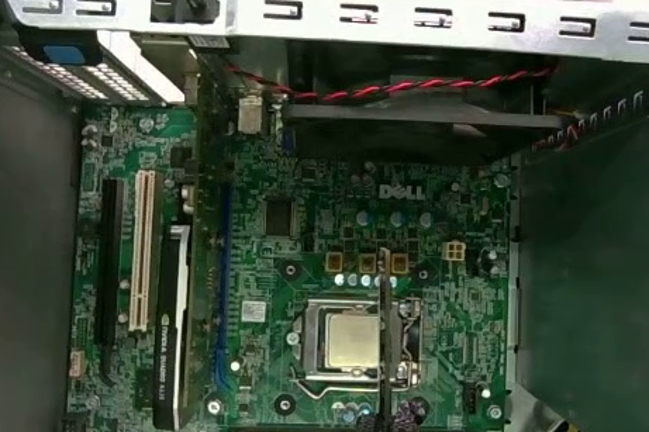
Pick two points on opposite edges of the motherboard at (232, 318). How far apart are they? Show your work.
Real size ≈ 24.3 cm
Edges: (73, 314), (506, 325)
Size in pixels = √((506 - 73)² + (325 - 314)²) = 433 px
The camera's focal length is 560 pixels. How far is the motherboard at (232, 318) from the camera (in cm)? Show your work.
Depth = focal length · real size / size in pixels = 560 · 24.3 / 433 = 31.4 cm
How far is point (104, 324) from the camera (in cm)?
30.1
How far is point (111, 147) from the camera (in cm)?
31.3
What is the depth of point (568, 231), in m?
0.266
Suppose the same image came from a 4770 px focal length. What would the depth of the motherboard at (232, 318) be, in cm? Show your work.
Depth = focal length · real size / size in pixels = 4770 · 24.3 / 433 = 267.7 cm
